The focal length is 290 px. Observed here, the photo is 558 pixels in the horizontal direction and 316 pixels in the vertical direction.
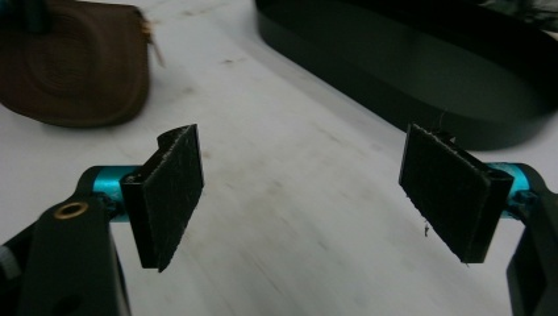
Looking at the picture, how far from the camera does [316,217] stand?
0.166 meters

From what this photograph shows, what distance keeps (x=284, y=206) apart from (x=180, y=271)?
0.067 metres

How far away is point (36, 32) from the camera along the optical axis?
0.600ft

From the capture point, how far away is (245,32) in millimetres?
305

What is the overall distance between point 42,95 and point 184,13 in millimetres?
197

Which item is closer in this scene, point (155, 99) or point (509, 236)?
point (509, 236)

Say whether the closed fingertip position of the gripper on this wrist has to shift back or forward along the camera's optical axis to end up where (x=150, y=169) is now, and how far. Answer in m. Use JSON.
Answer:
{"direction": "back", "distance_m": 0.035}

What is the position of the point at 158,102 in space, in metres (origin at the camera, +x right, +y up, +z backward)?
(-0.100, 0.046, -0.238)

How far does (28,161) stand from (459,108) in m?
0.321

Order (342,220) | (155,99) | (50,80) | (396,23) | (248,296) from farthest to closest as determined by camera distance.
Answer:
(396,23) → (155,99) → (50,80) → (342,220) → (248,296)

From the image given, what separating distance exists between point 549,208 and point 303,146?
144 mm

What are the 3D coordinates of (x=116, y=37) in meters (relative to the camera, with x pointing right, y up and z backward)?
(-0.111, 0.082, -0.194)

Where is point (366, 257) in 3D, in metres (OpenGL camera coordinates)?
(0.047, -0.053, -0.151)

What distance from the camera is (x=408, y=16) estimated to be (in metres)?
0.304

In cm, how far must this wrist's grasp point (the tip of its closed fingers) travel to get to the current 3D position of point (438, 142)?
4.9

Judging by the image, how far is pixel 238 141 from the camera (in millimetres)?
207

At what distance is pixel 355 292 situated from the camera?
0.461ft

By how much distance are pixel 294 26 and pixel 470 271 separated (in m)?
0.270

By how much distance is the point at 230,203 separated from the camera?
175 millimetres

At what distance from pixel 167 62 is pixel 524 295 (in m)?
0.293

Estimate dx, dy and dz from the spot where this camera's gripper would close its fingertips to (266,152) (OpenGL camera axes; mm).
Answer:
(-17, 10, -87)

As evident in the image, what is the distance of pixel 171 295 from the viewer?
0.143m

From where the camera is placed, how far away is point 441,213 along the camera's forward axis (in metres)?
0.087

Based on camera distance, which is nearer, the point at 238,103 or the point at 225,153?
the point at 225,153

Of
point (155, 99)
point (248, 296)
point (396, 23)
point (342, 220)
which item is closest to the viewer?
point (248, 296)

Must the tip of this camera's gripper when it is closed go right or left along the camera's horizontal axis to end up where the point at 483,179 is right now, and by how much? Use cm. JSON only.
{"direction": "right", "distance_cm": 4.1}

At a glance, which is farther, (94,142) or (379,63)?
(379,63)
